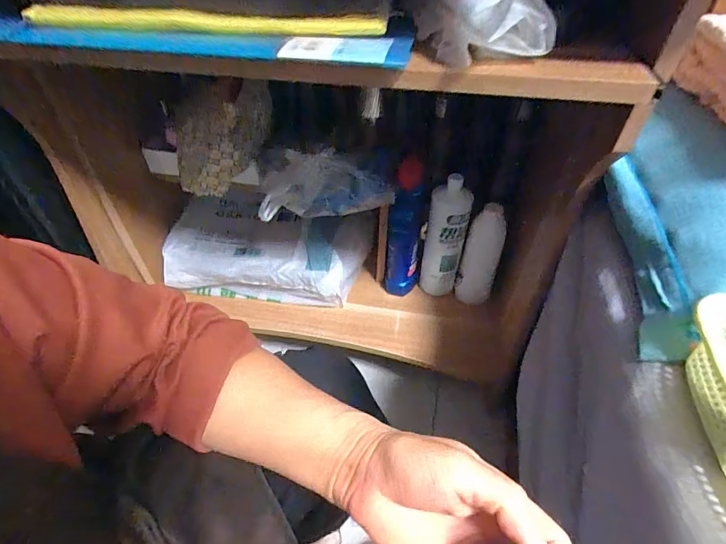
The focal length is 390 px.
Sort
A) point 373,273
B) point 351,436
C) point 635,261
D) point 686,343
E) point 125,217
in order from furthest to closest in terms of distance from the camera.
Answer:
point 373,273
point 125,217
point 635,261
point 686,343
point 351,436

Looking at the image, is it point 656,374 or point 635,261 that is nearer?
point 656,374

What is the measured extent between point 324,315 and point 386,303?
13.3 cm

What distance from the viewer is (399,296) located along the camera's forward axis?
33.25 inches

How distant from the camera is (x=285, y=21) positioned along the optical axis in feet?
1.123

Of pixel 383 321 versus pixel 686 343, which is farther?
pixel 383 321

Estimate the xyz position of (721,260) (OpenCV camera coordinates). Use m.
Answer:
(0.290, -0.010, 0.318)

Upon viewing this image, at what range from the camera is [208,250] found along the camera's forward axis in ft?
2.702

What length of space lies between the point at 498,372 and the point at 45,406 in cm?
62.4

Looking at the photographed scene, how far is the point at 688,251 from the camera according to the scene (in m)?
0.334

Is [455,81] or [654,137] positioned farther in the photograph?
[654,137]

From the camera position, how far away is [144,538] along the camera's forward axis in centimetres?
30.8

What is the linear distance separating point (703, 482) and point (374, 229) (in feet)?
2.021

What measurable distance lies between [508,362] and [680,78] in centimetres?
44.5

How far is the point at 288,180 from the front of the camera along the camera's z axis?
0.698 meters

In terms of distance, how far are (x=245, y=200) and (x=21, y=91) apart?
15.11 inches

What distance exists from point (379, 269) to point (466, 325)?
214 millimetres

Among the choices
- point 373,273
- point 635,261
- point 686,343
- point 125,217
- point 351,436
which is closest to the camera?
point 351,436

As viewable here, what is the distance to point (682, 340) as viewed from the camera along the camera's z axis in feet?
1.019

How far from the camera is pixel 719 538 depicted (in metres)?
0.236

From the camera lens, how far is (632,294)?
0.362 meters

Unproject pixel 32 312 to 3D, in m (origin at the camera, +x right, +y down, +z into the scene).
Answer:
(-0.164, 0.020, 0.195)

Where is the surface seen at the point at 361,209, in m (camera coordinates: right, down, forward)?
(-0.003, -0.112, 0.701)
